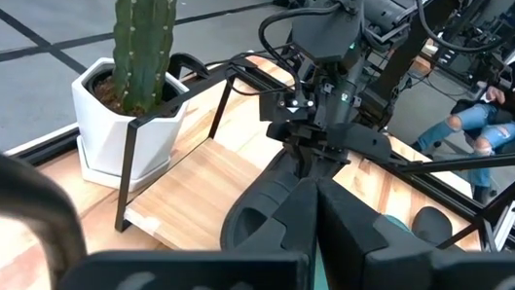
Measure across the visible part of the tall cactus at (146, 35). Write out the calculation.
Physical size ≈ 6.9 cm
Edges: (113, 33), (173, 37)
Apparent size = sqrt((173 - 113)^2 + (37 - 33)^2) = 60 px
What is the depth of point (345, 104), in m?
0.359
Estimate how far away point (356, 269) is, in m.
0.063
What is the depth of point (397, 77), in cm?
66.0
